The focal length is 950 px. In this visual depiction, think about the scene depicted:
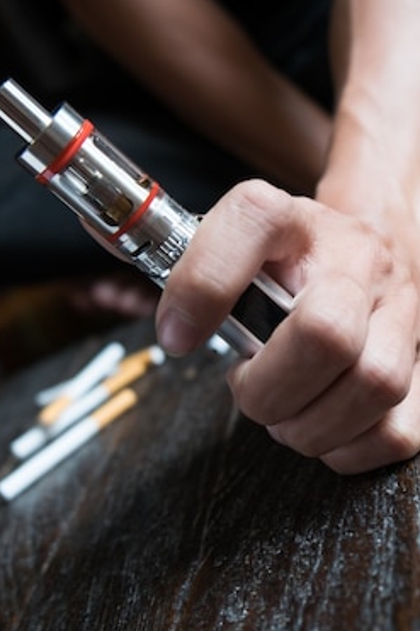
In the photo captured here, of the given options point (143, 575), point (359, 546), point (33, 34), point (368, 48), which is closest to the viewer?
point (359, 546)

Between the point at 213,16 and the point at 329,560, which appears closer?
the point at 329,560

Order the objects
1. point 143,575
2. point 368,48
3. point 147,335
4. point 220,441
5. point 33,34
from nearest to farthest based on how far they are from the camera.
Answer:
point 143,575 → point 220,441 → point 368,48 → point 147,335 → point 33,34

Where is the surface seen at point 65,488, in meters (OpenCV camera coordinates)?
(-0.09, 0.11, 0.62)

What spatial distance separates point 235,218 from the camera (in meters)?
0.38

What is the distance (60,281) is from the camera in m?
1.13

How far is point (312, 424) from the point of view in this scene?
1.32 feet

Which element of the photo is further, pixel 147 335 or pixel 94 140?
pixel 147 335

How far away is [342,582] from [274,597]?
1.2 inches

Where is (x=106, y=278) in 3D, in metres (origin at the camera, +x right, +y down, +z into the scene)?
(-0.12, -0.04, 1.12)

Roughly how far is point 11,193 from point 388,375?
76cm

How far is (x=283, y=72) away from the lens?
989 mm

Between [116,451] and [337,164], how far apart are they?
235 millimetres

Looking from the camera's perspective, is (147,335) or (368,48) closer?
(368,48)

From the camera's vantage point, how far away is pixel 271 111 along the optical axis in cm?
87

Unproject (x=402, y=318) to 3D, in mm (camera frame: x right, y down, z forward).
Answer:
(84, 2, 418)

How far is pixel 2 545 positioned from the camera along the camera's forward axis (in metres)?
0.59

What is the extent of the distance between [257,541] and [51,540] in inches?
7.1

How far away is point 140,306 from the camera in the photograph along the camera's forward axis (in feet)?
3.30

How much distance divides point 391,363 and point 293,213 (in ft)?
0.24

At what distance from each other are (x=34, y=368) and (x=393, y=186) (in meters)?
0.54

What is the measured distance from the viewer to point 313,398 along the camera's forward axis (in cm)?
40

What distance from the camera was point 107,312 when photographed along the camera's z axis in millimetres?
1078
